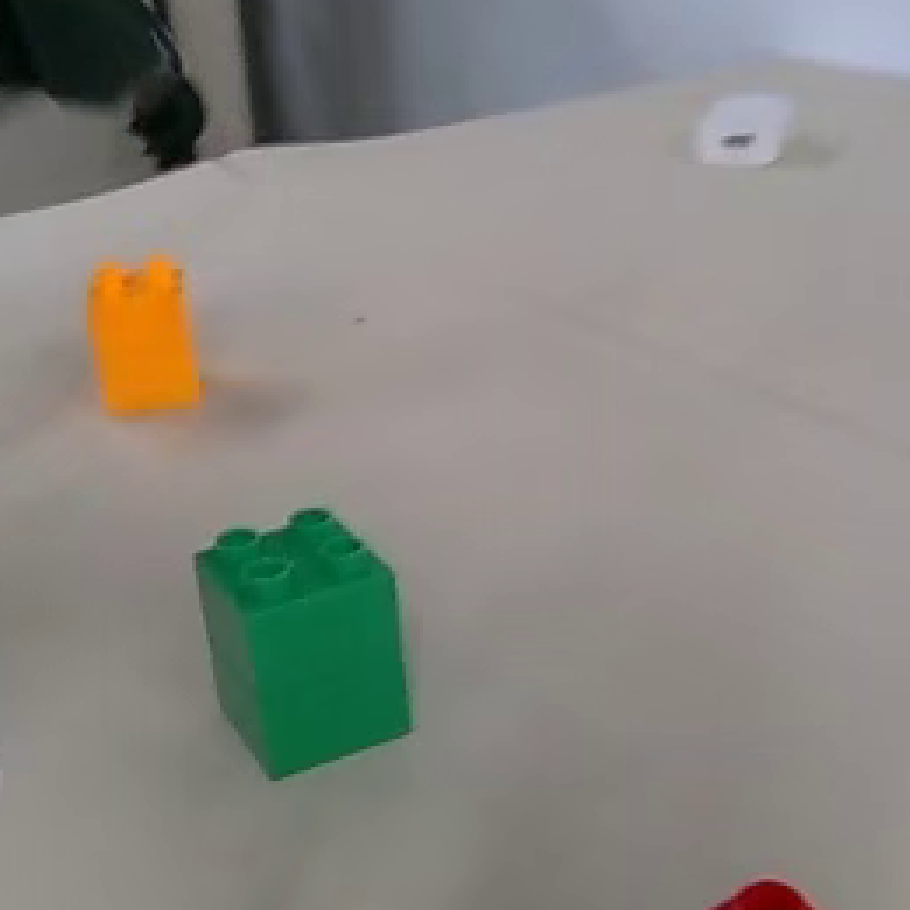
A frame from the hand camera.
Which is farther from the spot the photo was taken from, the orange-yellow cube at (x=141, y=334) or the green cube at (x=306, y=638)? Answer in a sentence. Of the orange-yellow cube at (x=141, y=334) and the green cube at (x=306, y=638), the camera is farther from the orange-yellow cube.
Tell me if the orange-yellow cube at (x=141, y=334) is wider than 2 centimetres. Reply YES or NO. YES
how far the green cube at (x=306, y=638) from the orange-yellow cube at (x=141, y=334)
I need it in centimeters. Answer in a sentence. distance from the green cube at (x=306, y=638) to the orange-yellow cube at (x=141, y=334) is roughly 20.9 centimetres
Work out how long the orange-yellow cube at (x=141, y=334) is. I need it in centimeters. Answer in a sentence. End to end, the orange-yellow cube at (x=141, y=334) spans about 4.9 centimetres.
